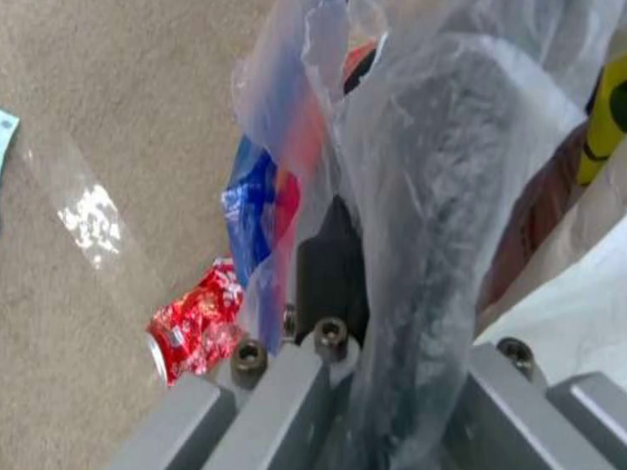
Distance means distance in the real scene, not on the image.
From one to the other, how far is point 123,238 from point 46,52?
14.4cm

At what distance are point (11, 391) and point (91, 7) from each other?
0.27m

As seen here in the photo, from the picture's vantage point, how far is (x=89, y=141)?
37.6 cm

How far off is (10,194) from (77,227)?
0.06 meters

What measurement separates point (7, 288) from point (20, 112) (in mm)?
118

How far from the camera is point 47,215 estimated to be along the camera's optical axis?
366mm

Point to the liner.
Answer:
(414, 137)

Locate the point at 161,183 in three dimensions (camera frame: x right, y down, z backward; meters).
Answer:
(-0.145, -0.037, -0.391)

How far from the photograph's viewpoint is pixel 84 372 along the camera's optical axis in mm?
372

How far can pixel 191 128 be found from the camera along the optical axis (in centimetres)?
39.9

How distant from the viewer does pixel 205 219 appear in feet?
1.31

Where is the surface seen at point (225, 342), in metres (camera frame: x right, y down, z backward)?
(-0.081, 0.074, -0.377)

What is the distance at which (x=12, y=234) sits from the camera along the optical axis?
35.9cm

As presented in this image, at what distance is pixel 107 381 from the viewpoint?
0.38 meters

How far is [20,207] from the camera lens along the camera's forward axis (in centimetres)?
36.1
